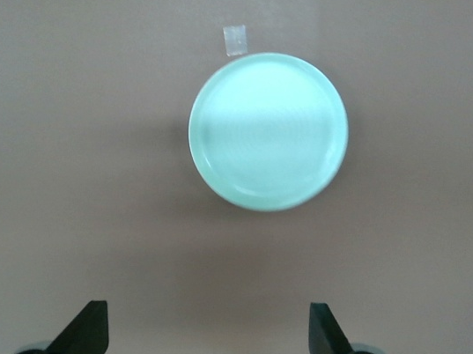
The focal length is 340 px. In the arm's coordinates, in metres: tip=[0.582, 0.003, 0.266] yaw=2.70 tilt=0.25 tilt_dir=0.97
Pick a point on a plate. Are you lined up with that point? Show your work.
Plate: pixel (268, 121)
Where the gripper would land: (230, 158)
Error right in the picture: about 0.045 m
Error up in the picture: about 0.043 m
Picture right, in the arm's axes = (cos(yaw), sin(yaw)) = (cos(2.70), sin(2.70)) = (-0.904, 0.427)
Picture up, in the arm's axes = (-sin(yaw), cos(yaw)) = (-0.427, -0.904)
Move = error right * picture right + error up * picture up = 0.045 * (-0.904, 0.427) + 0.043 * (-0.427, -0.904) = (-0.059, -0.020) m
Goal = tip + move = (0.582, 0.003) + (-0.059, -0.020) = (0.523, -0.017) m
Distance to move = sqrt((-0.059)^2 + (-0.020)^2) = 0.062 m
Lined up (within 0.02 m)? 0.062 >= 0.02, so no
